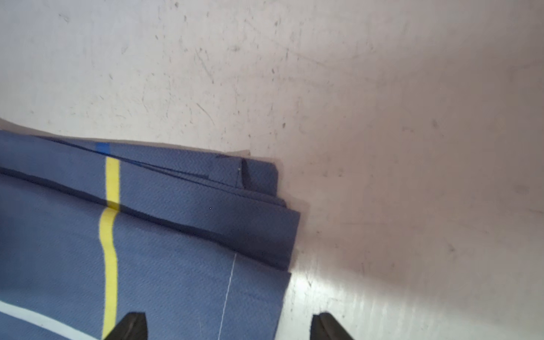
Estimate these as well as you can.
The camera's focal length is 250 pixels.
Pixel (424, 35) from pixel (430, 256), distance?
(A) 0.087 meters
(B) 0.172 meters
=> (A)
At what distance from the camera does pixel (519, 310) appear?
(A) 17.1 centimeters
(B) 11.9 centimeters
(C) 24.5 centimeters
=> (B)
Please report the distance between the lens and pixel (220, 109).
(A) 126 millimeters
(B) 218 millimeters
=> (A)
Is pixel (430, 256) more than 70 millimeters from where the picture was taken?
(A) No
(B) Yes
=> (B)
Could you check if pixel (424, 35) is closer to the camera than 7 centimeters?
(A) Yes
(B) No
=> (B)
